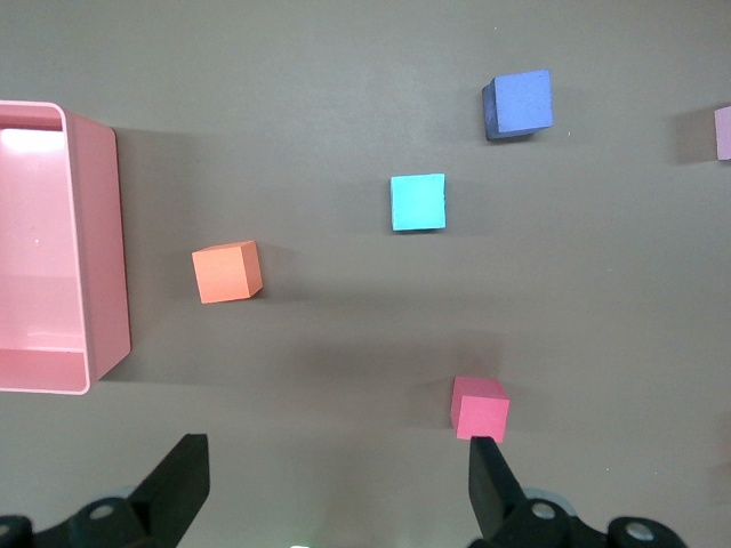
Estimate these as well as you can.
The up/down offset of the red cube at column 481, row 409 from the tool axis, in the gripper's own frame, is 13.0cm down.
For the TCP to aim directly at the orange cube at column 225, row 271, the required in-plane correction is 15.8cm left and 4.0cm up.
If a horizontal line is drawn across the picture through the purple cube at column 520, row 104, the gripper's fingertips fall below it.
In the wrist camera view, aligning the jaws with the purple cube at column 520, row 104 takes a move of 17.2cm right and 22.1cm up.
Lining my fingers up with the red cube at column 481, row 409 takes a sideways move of 14.7cm right.
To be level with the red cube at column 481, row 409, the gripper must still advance 36.7cm.
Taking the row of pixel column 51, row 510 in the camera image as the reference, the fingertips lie above it.
